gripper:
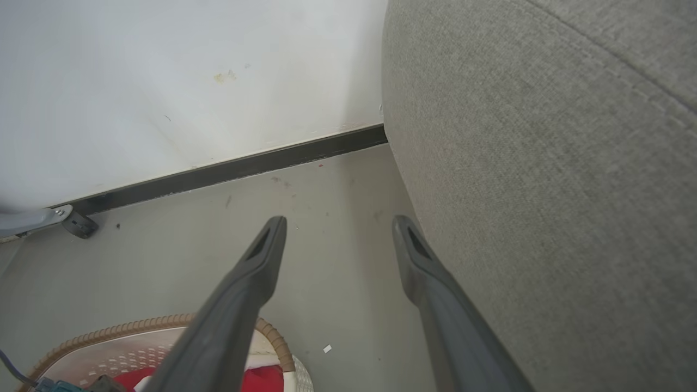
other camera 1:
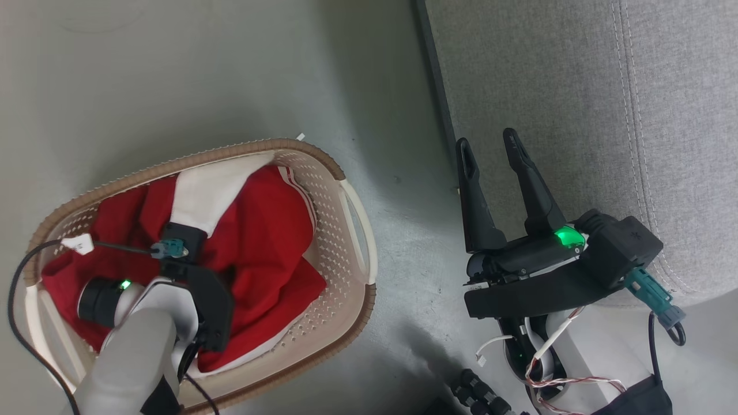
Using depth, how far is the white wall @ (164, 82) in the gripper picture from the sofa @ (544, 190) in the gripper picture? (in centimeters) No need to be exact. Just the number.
54
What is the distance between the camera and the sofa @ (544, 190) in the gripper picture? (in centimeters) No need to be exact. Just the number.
11
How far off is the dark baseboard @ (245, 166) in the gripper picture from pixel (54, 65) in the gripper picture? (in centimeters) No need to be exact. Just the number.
33
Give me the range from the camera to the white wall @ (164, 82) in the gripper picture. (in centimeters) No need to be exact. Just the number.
43
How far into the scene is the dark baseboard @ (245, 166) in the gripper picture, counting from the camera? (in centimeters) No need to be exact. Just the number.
59
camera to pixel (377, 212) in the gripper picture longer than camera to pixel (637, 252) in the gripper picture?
Yes
